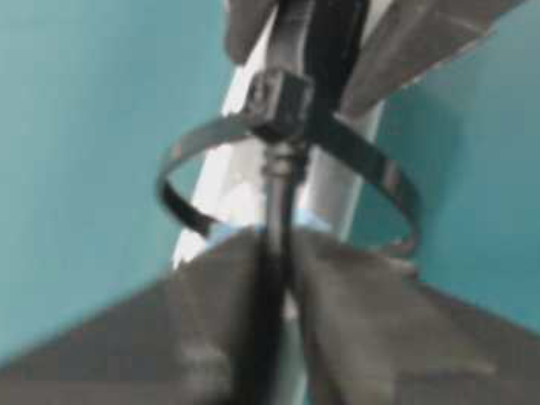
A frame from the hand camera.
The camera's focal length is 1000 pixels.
Prompt: Work out how far the spot at (x=28, y=17) is from the camera's viewpoint. I need it in millimeters. A rough figure will do.
Response: 225 mm.

Prompt: In this picture, how far from the camera is the spot at (x=132, y=263), in millimeters? A rough figure will do.
Response: 213 mm.

Prompt: camera to the spot at (x=517, y=22) distance pls
I need it in millimeters. A rough figure will do.
Response: 252 mm.

Prompt: depth from camera for the spot at (x=407, y=19)
I need it in millimeters. A rough figure will do.
Response: 140 mm.

Prompt: Next, the distance between the spot at (x=517, y=22) and the spot at (x=407, y=19). I need it in millimeters. A rough figure will do.
Response: 121 mm.

Prompt: depth from camera for the spot at (x=526, y=181)
I need it in millimeters. A rough figure will do.
Response: 239 mm.

Prompt: Give the depth of the spot at (x=79, y=115) relative to the camera. I need it in millimeters. A rough figure will do.
Response: 221 mm.

Prompt: Is the spot at (x=31, y=217) nearer than 500 mm to the camera or not? (yes/no)
Response: Yes.

